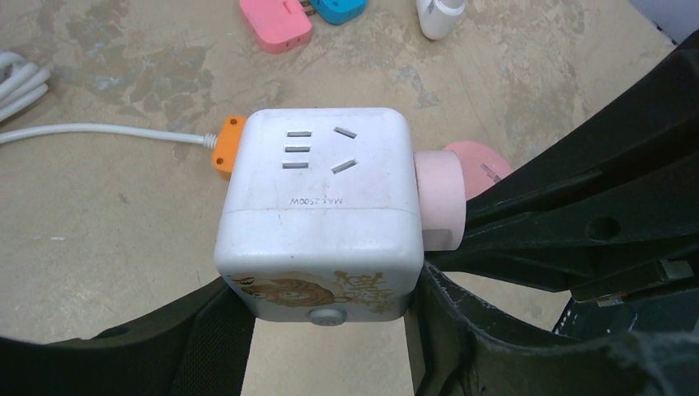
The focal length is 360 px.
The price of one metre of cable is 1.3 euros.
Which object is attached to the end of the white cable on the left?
An orange plug.
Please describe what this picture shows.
The picture shows black gripper fingers around a white cube-shaped power socket above a worn beige surface, with a white cable and several pink, blue and white objects nearby.
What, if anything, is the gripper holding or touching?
A white cube-shaped power socket.
How far away from the viewer does the white cube at [317, 206] sit? (in centimeters) Answer in a sentence.
The white cube at [317, 206] sits about 9.5 centimeters away.
depth from camera for point [652, 132]
(in centimeters) Tell me briefly.
About 10.9 centimeters.
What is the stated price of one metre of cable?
The stated price is 1.3 euros per metre.
How far is point [582, 270] from where the picture was taken? (in centimeters) Answer in a sentence.
It's roughly 14.8 centimeters from the lens.
Estimate the camera's range to point [282, 87]. (in centimeters) Tell me briefly.
34.5 centimeters.
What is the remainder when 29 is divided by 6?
The remainder is 5.
